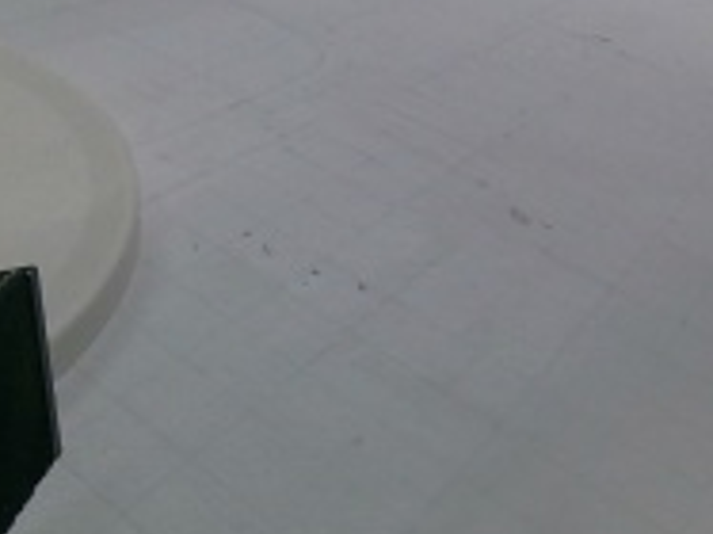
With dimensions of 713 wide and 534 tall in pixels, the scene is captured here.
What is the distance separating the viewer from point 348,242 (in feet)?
0.883

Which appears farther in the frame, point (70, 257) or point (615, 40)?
point (615, 40)

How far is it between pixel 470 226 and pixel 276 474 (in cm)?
13.8

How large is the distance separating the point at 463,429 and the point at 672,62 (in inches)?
14.52

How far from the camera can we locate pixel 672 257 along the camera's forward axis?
304mm

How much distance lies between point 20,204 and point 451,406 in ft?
0.429

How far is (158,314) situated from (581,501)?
0.117m

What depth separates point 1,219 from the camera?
0.223m

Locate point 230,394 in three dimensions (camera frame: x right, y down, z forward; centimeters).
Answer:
(-3.0, 3.1, 20.1)

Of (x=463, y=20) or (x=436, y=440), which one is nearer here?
(x=436, y=440)

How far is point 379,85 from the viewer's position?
0.384m

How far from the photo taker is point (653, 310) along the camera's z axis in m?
0.270

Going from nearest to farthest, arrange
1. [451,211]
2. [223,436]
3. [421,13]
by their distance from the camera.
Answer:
1. [223,436]
2. [451,211]
3. [421,13]

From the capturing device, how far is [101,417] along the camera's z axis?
187 millimetres

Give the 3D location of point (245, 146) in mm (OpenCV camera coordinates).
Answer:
(-41, -45, 310)

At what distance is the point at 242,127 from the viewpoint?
32.3cm

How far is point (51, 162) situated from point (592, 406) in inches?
6.81

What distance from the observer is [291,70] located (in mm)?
381

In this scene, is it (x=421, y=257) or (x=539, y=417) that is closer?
(x=539, y=417)

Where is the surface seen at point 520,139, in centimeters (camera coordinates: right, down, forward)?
(7.3, -5.7, 36.8)

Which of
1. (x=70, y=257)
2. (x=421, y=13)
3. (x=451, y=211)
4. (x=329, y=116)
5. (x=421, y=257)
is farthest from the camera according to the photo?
(x=421, y=13)

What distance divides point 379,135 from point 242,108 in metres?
0.057

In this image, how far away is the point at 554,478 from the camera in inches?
7.84
